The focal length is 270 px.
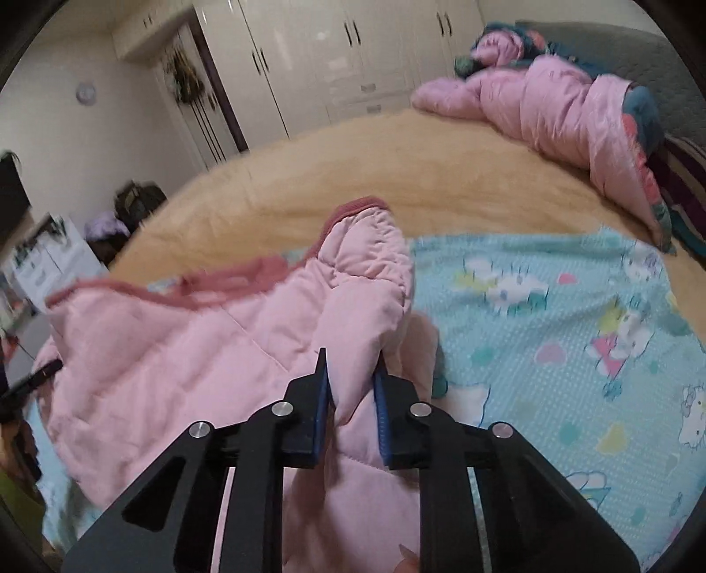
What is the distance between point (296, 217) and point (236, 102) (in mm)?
2192

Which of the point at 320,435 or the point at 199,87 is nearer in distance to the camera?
the point at 320,435

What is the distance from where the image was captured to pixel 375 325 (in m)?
0.109

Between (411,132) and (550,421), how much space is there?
0.979 metres

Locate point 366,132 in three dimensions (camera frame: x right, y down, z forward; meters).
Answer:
(0.065, -0.648, 0.976)

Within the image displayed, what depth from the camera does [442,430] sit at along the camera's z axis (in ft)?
0.212

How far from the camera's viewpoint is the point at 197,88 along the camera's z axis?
175.5 centimetres

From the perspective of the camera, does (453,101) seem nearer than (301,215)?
No

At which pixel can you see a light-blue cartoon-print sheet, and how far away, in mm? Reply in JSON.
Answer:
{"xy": [552, 335], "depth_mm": 208}

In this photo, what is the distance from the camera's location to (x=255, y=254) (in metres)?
0.444

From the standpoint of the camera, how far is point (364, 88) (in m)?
1.807

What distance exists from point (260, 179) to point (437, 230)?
2.278 feet

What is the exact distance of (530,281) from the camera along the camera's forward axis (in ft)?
0.836

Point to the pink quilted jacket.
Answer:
[247, 326]

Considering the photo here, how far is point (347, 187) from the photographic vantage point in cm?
56.3

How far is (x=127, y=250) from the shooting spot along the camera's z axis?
783mm

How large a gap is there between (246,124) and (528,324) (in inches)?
101.02

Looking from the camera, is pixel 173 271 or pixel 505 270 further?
pixel 173 271

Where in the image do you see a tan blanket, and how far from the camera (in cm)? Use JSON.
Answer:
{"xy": [397, 176], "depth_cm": 55.0}

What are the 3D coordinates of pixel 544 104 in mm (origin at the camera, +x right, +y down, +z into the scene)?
(438, -422, 382)
